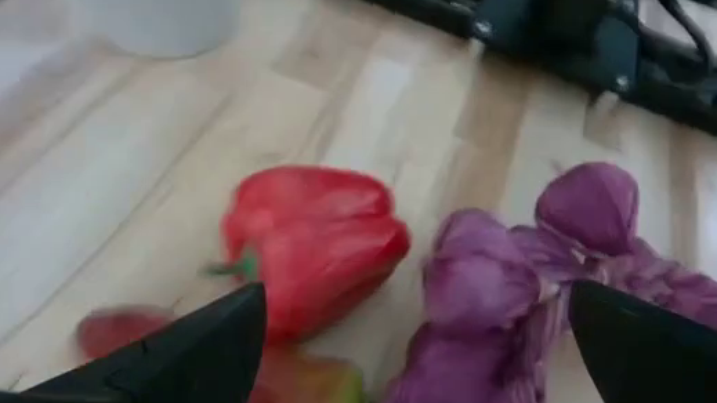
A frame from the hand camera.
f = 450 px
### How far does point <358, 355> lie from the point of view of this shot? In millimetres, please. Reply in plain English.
The estimated depth of point <358, 355> from the camera is 215 mm.

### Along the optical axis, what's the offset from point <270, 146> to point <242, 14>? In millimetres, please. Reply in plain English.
Along the optical axis, point <242, 14> is offset behind point <270, 146> by 66 mm.

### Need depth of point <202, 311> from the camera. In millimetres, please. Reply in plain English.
Point <202, 311> is at a depth of 88 mm.

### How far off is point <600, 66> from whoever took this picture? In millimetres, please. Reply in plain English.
In camera coordinates, point <600, 66> has a depth of 325 mm.

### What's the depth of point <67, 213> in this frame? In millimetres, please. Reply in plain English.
The depth of point <67, 213> is 237 mm.

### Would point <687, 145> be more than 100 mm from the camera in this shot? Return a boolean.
true

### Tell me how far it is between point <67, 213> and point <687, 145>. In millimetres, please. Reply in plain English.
Point <687, 145> lies at a distance from point <67, 213> of about 421 mm.

